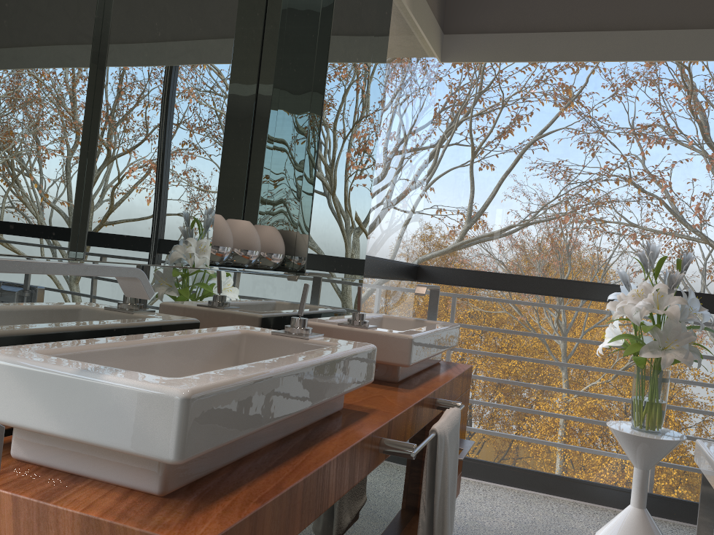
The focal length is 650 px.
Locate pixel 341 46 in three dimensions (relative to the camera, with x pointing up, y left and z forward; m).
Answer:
(0.72, 0.05, 2.08)

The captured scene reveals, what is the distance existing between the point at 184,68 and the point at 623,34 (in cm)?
261

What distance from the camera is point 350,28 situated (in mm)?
2137

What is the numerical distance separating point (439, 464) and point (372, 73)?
153 centimetres

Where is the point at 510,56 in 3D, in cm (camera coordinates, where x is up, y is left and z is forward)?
(110, -80, 336)

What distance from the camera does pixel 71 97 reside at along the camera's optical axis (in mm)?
1057

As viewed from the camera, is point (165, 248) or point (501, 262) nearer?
point (165, 248)

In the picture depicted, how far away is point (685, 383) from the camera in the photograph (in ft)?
19.0

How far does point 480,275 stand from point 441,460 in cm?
201

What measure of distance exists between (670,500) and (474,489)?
914mm

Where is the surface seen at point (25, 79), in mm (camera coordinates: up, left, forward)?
(284, 500, 971)

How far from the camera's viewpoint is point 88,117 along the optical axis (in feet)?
3.61

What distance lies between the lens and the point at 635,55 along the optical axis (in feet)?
10.4

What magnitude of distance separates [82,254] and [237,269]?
578 mm

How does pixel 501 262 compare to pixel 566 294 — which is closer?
pixel 566 294

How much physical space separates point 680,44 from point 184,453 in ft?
10.5

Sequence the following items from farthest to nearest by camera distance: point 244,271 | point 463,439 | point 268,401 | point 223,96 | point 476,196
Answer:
1. point 476,196
2. point 463,439
3. point 244,271
4. point 223,96
5. point 268,401

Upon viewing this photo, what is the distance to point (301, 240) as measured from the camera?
1997 millimetres

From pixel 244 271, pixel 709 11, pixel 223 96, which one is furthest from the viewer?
pixel 709 11

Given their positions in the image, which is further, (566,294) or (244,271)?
(566,294)

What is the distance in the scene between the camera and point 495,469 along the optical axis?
3.35m

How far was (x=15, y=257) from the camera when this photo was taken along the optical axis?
38.9 inches

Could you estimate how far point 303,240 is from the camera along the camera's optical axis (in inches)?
78.6
